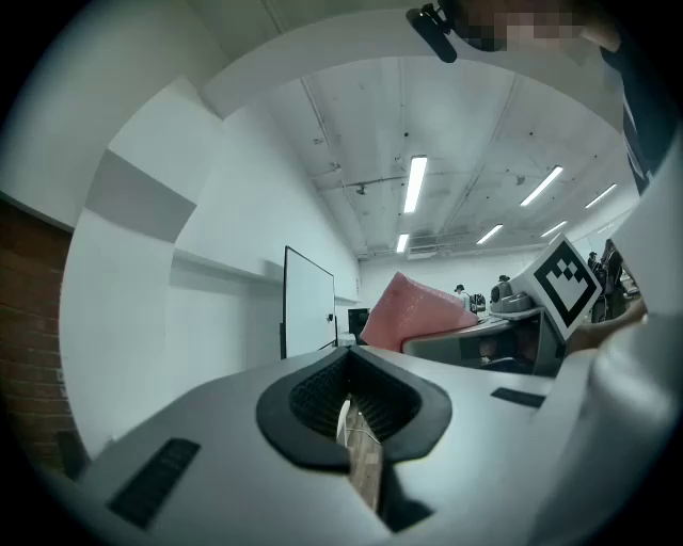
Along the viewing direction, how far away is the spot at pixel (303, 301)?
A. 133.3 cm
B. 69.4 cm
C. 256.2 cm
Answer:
A
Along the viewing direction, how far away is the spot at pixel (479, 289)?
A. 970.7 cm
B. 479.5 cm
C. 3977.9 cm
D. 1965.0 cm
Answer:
B
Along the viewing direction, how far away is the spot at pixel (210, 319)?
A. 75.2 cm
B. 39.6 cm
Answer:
A
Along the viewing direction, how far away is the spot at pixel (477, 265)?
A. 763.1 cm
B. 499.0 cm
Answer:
B
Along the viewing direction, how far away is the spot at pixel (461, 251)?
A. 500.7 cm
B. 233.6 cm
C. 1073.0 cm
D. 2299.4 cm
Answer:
A
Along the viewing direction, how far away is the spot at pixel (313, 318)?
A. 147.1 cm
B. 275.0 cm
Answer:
A
